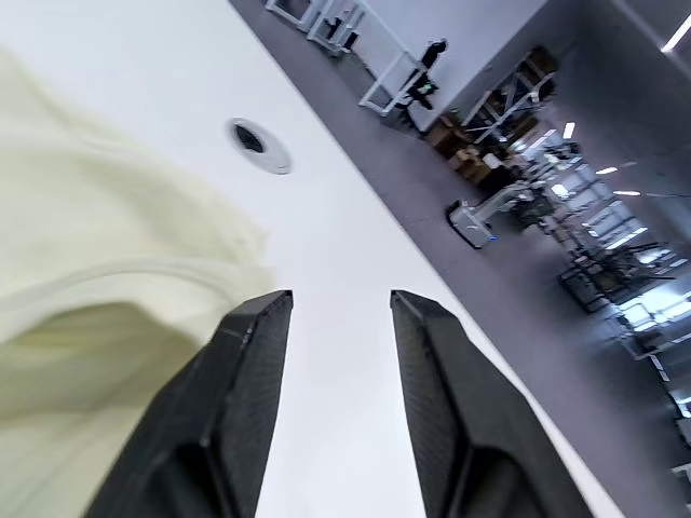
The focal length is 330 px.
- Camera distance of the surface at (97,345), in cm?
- 10.2 cm
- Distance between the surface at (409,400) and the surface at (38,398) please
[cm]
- 10.0 cm
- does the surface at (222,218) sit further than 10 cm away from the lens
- Yes
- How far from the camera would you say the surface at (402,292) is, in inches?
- 3.7 in
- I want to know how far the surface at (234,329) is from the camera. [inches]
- 2.8 in
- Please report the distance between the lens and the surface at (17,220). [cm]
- 10.9 cm
